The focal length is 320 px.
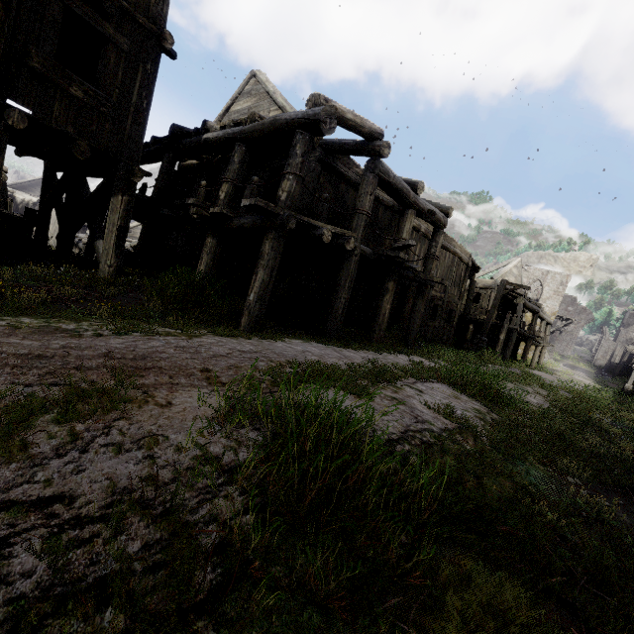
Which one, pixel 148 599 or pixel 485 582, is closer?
pixel 148 599

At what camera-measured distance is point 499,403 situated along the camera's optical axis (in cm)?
587

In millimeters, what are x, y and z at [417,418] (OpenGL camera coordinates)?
(1277, -1290, -4027)

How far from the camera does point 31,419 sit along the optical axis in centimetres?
205

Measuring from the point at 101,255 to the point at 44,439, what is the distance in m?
6.60

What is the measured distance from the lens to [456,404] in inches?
208

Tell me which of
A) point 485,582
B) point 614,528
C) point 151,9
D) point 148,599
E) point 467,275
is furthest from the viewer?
point 467,275

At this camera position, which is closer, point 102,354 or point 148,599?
point 148,599

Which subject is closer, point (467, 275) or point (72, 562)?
point (72, 562)

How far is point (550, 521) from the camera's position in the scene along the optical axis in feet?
9.87

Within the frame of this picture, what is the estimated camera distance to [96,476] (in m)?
1.83

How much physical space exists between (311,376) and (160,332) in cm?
220

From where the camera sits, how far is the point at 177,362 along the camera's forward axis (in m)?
3.66

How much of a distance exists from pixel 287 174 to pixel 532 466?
20.9ft

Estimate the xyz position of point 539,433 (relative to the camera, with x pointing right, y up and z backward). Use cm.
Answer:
(363, -190, -518)

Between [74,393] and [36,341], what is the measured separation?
1.32m

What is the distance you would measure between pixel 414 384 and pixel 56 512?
535cm

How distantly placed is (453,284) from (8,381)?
64.0 feet

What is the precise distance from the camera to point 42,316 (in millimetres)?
4148

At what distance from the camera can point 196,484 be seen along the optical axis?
1.96 metres

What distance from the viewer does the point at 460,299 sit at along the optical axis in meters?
20.1

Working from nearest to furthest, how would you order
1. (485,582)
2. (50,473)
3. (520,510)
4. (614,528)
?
(50,473), (485,582), (520,510), (614,528)

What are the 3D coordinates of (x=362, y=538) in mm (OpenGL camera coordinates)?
(272, -1338, -1915)
